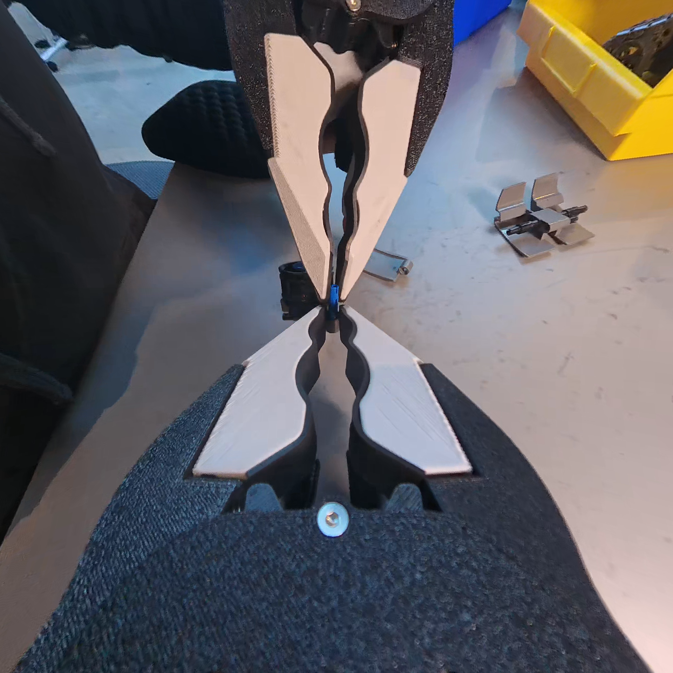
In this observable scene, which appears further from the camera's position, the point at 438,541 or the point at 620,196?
the point at 620,196

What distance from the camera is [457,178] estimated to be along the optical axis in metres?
0.250

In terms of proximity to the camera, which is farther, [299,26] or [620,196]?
[620,196]

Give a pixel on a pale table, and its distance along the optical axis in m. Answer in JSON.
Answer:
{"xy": [510, 364], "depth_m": 0.171}

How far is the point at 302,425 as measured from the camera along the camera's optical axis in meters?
0.074

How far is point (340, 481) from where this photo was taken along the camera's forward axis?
0.489 feet

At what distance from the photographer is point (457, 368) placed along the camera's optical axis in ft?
0.565

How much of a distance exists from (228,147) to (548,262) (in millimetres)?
289

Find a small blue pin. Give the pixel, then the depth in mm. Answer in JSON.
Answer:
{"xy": [333, 294], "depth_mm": 141}

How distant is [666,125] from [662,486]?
26.6 cm

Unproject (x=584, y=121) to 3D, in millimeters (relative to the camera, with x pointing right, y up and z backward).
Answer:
(228, 197, -259)

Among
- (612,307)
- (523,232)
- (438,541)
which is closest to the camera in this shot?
(438,541)

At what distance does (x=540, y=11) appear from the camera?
10.81 inches

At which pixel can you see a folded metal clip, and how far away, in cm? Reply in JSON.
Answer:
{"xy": [539, 222], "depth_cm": 20.6}

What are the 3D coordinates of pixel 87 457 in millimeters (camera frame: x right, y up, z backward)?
(-144, -70, -163)

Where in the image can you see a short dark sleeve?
(331, 325)

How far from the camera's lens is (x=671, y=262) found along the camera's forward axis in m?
0.196

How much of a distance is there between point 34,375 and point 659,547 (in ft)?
0.996

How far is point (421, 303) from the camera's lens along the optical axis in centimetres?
19.5

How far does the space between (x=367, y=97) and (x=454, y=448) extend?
0.135 metres

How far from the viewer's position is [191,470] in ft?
0.209

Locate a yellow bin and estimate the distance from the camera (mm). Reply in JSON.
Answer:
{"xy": [582, 80], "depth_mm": 237}
